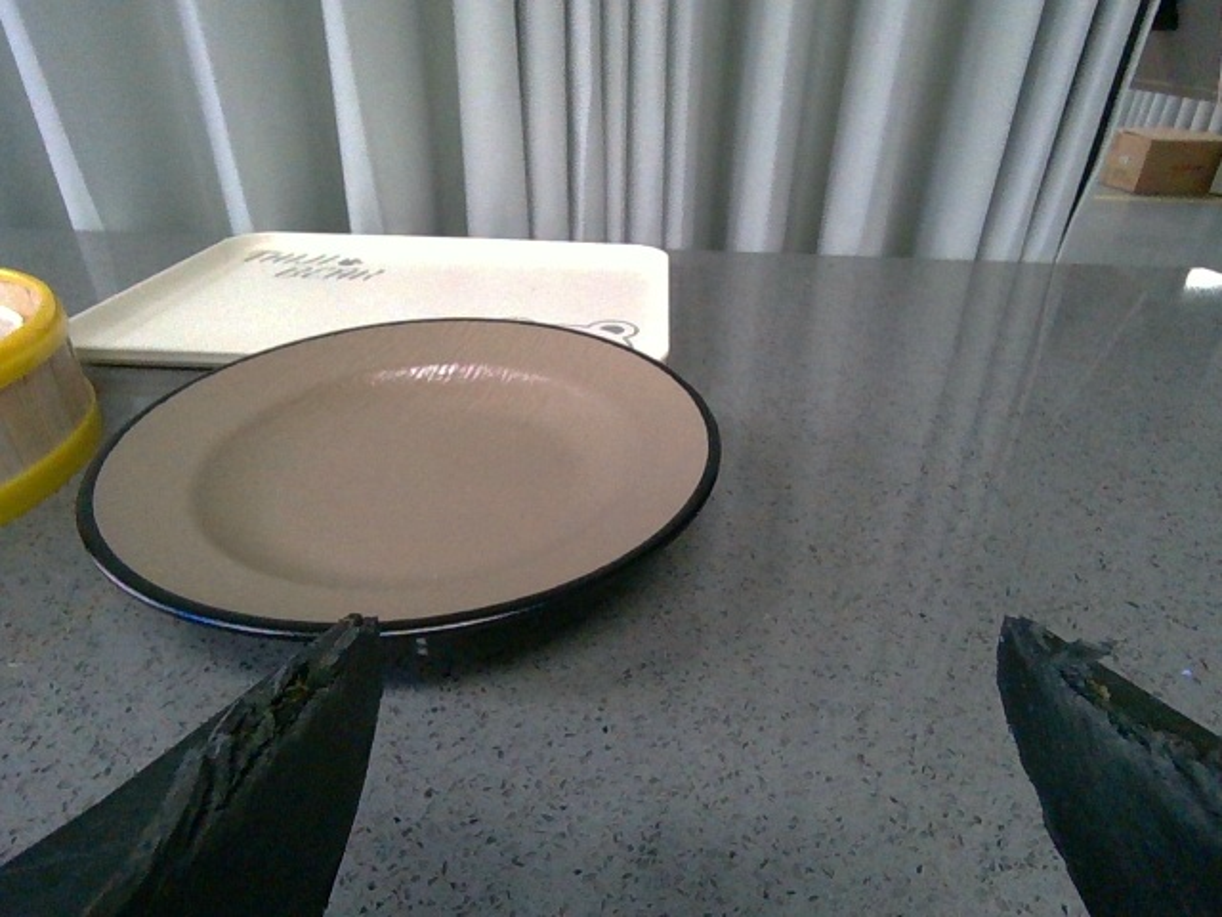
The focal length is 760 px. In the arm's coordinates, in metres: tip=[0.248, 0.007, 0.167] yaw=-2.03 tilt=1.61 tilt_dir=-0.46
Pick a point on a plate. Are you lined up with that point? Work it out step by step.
Plate: pixel (447, 472)
Where the gripper would land, going straight down: below the picture
Gap right in the picture ~ -0.078 m
Gap up in the picture ~ 0.206 m
Picture right, in the arm's axes = (cos(yaw), sin(yaw)) = (cos(-2.03), sin(-2.03)) = (-0.443, -0.896)
Picture up, in the arm's axes = (-sin(yaw), cos(yaw)) = (0.896, -0.443)
Move = gap right * picture right + gap up * picture up = -0.078 * (-0.443, -0.896) + 0.206 * (0.896, -0.443) = (0.219, -0.021) m
Goal = tip + move = (0.248, 0.007) + (0.219, -0.021) = (0.467, -0.014) m
Distance to move = sqrt(0.219**2 + (-0.021)**2) = 0.220 m
Lined up (within 0.02 m)? 0.220 >= 0.02, so no
